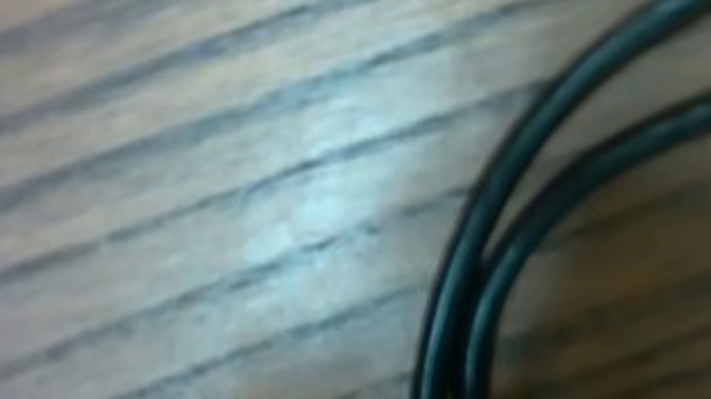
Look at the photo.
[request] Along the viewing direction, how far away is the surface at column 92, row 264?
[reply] 108 mm
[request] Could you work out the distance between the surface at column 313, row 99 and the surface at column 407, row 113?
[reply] 13 mm
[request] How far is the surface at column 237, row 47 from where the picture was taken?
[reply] 104 mm
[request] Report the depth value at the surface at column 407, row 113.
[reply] 100 mm
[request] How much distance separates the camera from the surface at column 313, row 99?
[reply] 102 mm
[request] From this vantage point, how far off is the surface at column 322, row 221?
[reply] 102 mm
